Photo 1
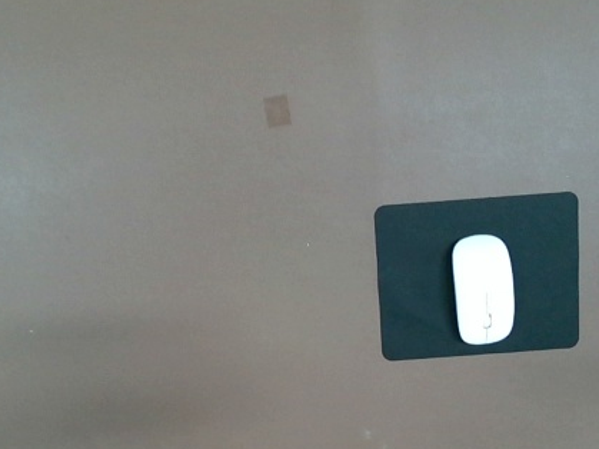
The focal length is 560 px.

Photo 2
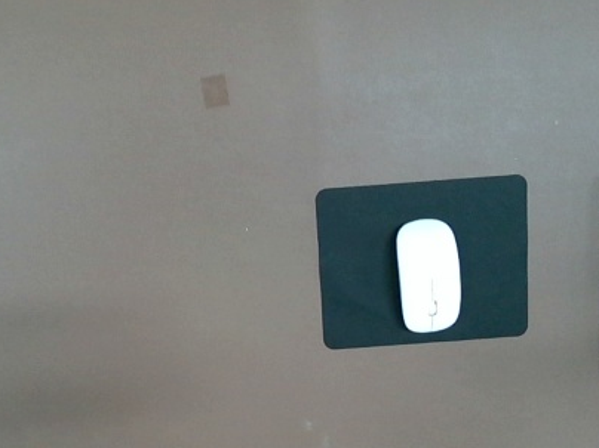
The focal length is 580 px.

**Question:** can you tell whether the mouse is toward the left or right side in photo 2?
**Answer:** right

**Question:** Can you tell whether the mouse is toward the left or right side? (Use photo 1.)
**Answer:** right

